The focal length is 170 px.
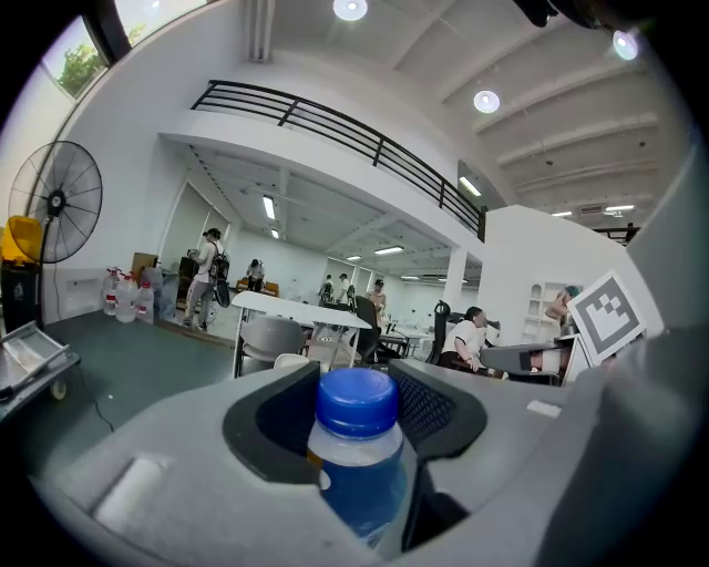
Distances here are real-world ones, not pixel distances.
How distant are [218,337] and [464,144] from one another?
6.724m

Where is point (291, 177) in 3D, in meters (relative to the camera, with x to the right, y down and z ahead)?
(-1.133, -1.845, 2.619)

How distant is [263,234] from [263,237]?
0.128m

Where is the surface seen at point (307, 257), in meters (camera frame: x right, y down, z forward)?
(-1.855, -0.903, 6.319)

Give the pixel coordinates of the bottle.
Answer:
(357,432)

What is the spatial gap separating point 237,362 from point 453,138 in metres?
5.783

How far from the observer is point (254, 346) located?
3.236 ft

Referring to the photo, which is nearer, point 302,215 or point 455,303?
point 455,303

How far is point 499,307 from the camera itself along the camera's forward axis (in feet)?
9.744

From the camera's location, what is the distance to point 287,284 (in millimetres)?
6174

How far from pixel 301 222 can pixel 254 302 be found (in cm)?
425.4

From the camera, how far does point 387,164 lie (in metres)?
2.540

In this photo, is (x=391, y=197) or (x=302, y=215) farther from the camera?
(x=302, y=215)

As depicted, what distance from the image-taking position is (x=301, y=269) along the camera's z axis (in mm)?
6301

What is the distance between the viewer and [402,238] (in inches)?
170.60

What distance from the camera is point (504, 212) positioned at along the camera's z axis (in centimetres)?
319.1

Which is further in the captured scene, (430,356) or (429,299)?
(429,299)

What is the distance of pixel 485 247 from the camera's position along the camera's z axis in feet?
11.739
